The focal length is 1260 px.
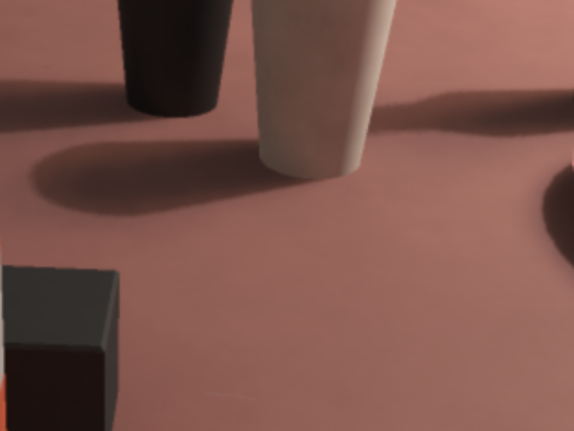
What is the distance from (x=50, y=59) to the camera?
2.547ft

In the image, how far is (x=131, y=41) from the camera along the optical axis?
2.267ft

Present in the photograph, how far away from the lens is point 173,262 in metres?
0.556

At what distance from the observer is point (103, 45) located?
807 millimetres

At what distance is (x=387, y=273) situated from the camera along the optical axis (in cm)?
56.1

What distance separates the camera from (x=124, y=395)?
0.464m

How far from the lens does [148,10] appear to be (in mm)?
674

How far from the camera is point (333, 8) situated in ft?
1.951
